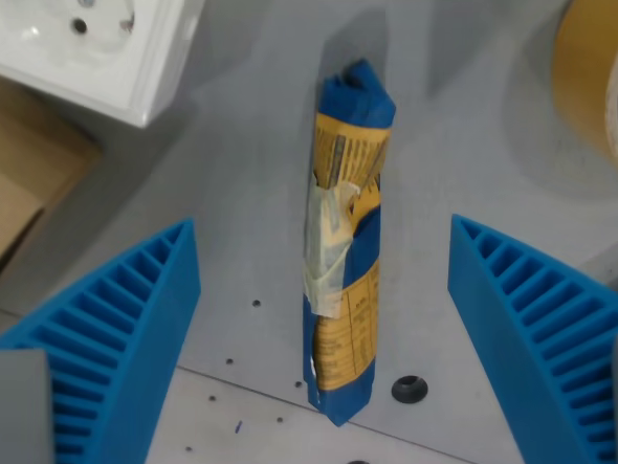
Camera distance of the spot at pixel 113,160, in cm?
26.1 cm
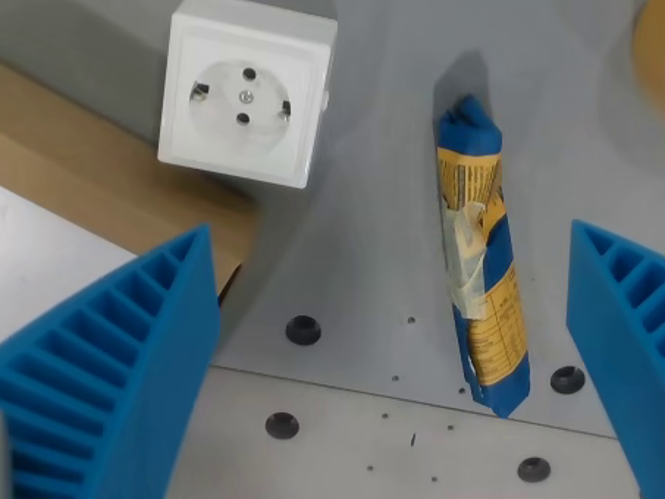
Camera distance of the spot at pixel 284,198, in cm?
41.8 cm
